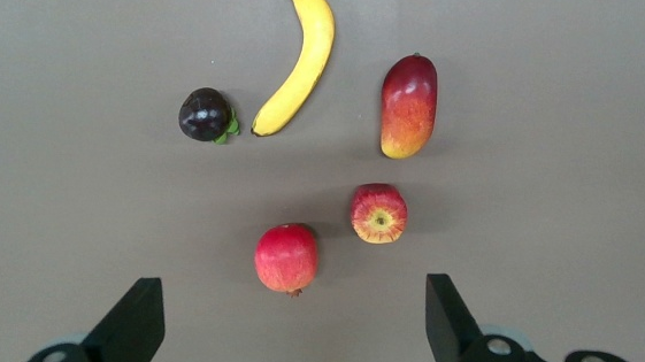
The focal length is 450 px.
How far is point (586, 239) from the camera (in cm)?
56.9
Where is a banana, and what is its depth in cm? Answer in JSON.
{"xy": [315, 15], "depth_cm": 50.7}
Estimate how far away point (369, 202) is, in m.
0.511
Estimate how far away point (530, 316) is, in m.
0.587
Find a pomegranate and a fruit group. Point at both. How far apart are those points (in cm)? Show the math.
Pomegranate: pixel (288, 247), depth ≈ 51.8 cm
Fruit group: pixel (409, 84), depth ≈ 49.1 cm
Offset in the image plane ≈ 23.2 cm
Depth offset = 51.8 − 49.1 = 2.7 cm
Total distance = √(offset in the image plane² + depth offset²) = √(23.2² + 2.7²) = 23.4 cm
